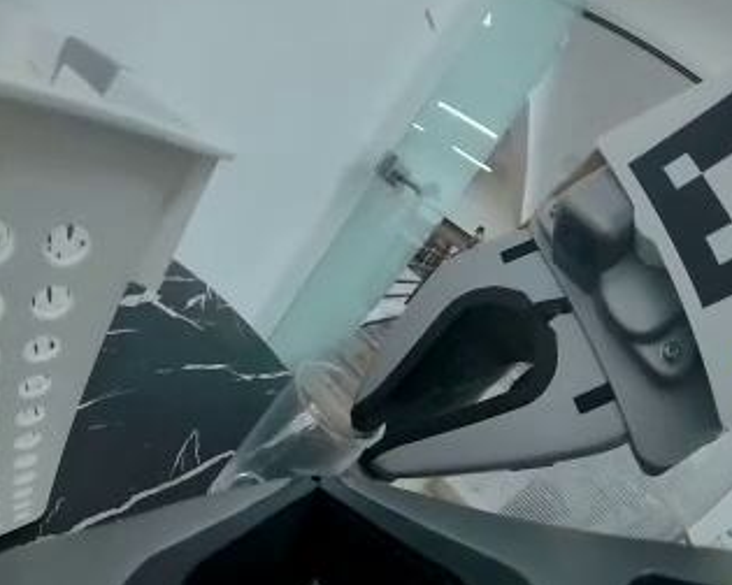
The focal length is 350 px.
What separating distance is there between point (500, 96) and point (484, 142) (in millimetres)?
206

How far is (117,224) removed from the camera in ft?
0.208

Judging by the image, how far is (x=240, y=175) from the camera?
2.279ft

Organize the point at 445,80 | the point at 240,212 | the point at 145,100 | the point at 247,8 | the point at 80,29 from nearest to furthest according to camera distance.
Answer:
the point at 145,100 < the point at 80,29 < the point at 247,8 < the point at 240,212 < the point at 445,80

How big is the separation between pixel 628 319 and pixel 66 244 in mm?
150

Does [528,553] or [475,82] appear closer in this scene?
[528,553]

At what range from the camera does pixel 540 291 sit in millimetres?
132

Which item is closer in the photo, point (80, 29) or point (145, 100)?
point (145, 100)

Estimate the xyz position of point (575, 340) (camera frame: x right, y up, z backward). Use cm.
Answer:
(7.4, -1.6, -11.7)

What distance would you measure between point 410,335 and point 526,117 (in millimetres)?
3015

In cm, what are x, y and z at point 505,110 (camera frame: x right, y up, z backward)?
(63.4, 80.5, -144.6)

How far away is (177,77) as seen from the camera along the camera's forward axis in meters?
0.464

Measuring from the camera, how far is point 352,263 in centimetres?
118.6

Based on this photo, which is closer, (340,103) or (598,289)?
(598,289)

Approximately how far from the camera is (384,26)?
725 millimetres

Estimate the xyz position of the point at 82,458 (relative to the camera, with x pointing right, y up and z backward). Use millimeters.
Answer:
(-182, -110, -170)

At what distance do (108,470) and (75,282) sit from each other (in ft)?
0.636

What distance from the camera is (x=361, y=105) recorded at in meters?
0.844

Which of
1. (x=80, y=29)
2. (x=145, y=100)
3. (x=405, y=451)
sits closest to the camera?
(x=145, y=100)

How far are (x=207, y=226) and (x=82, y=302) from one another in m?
0.710

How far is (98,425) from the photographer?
0.195 m

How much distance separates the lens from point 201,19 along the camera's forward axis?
0.430 meters

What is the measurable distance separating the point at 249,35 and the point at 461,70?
2.558 ft
